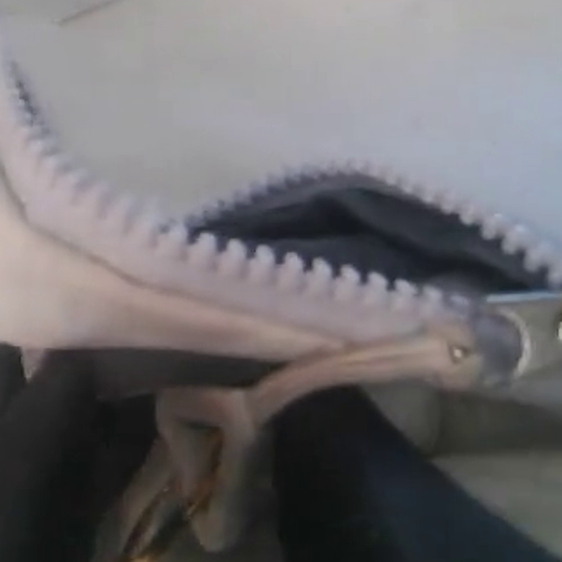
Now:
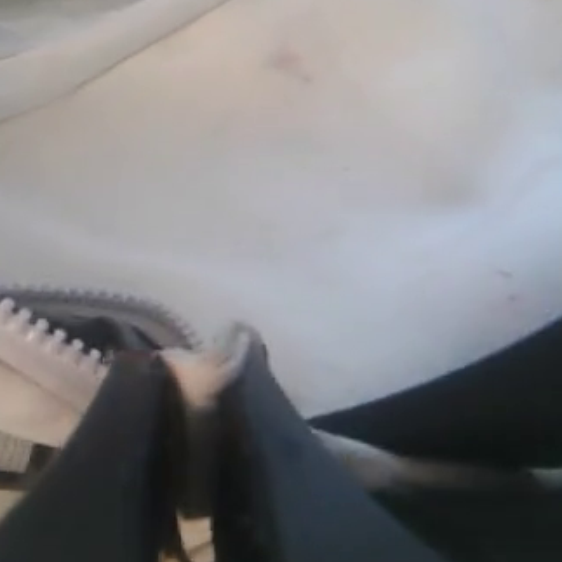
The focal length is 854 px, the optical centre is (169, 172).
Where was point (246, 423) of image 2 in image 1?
on the gripper
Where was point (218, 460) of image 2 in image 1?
on the gripper
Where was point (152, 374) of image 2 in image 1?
on the gripper
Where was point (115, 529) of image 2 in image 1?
on the gripper
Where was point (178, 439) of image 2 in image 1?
on the gripper
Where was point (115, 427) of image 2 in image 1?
on the gripper
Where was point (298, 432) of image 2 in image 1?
on the gripper
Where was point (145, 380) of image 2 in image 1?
on the gripper
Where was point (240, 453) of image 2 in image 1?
on the gripper
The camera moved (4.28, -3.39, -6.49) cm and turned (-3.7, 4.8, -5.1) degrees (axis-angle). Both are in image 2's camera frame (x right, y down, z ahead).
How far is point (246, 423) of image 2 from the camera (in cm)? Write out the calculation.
Same point in image 1: it moves with the camera, so can't triangulate
Depth ~ 9.2 cm
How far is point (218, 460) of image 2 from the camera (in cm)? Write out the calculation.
Same point in image 1: it moves with the camera, so can't triangulate
Depth ~ 9.2 cm
